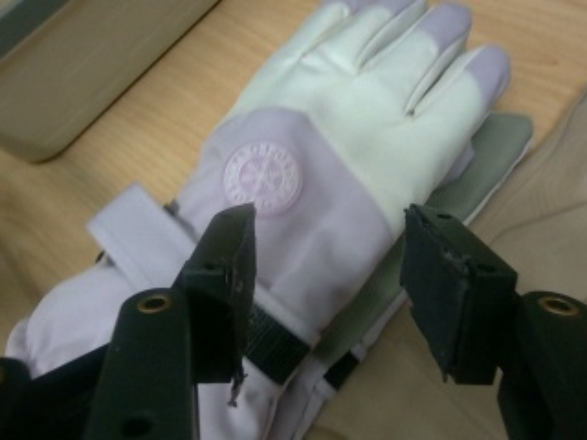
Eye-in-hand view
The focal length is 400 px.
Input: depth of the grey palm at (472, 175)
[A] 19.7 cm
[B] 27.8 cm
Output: A
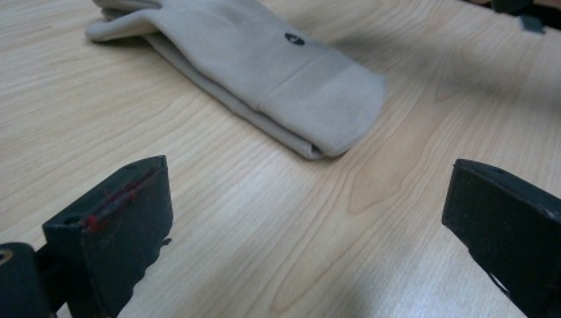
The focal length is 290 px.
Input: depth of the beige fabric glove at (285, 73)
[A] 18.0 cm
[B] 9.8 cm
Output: A
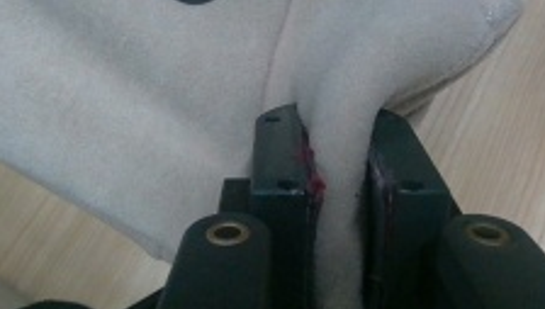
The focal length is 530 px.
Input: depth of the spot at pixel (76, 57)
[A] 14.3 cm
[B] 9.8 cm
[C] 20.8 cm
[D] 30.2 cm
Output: A
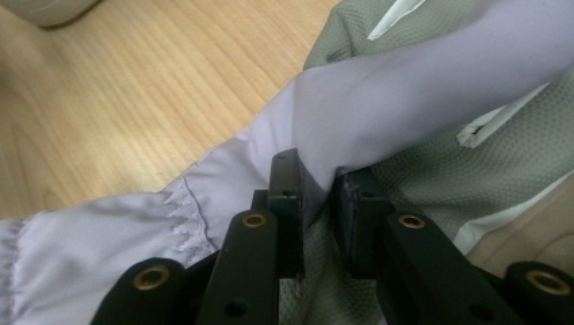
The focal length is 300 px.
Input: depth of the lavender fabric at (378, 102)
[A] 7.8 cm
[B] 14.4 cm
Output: A
